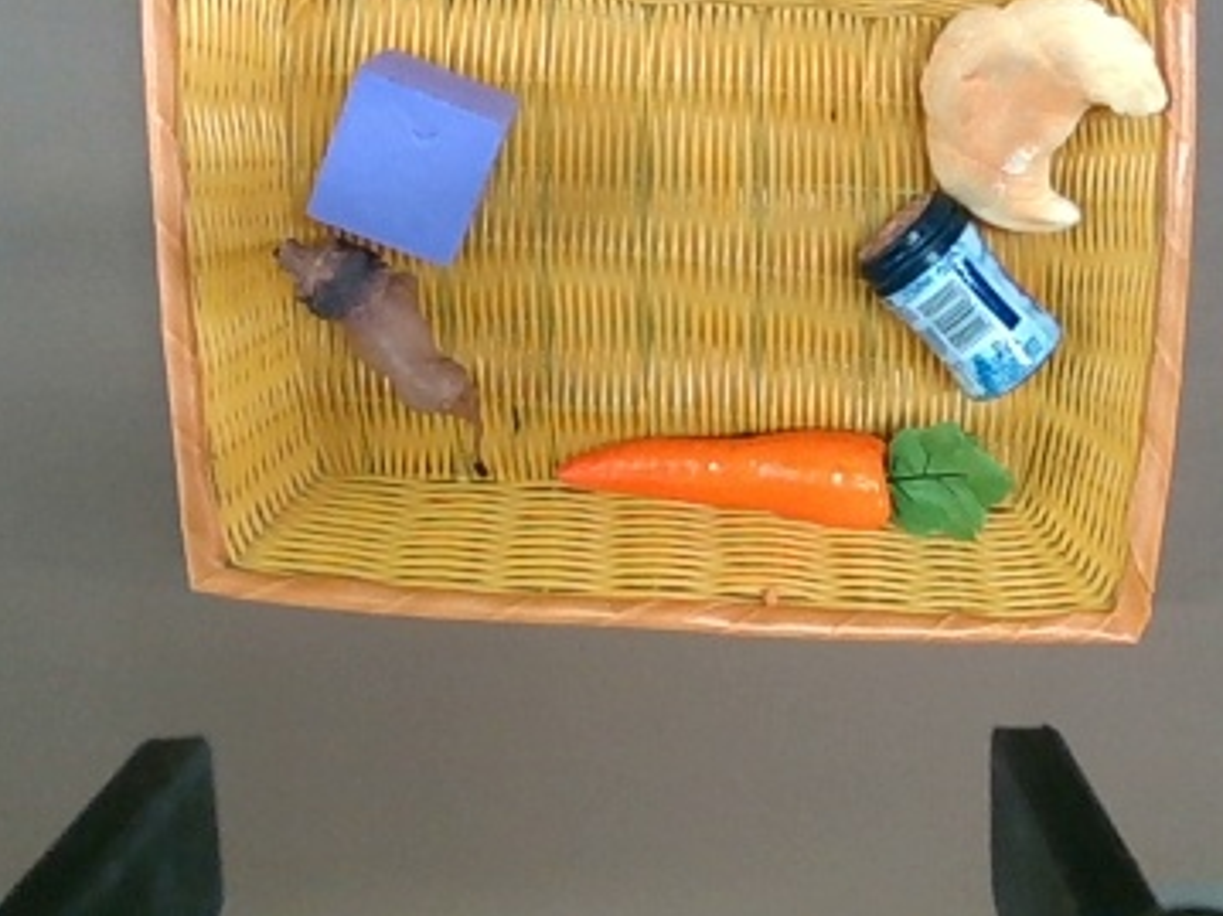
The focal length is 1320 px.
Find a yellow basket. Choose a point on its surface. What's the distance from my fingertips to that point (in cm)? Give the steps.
Where the fingertips would meet: at (608, 750), depth ≈ 16.4 cm
Yellow basket: at (706, 59), depth ≈ 54.9 cm
Forward = object depth - fingertip depth = 54.9 - 16.4 = 38.5 cm
Right of the fingertips ≈ 1.5 cm
Down from the fingertips ≈ -14.8 cm
Straight-line distance = sqrt(forward^2 + right^2 + down^2) = sqrt(38.5^2 + 1.5^2 + (-14.8)^2) = 41.3 cm
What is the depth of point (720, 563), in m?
0.55
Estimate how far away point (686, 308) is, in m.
0.57
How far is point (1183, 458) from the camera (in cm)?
57.9
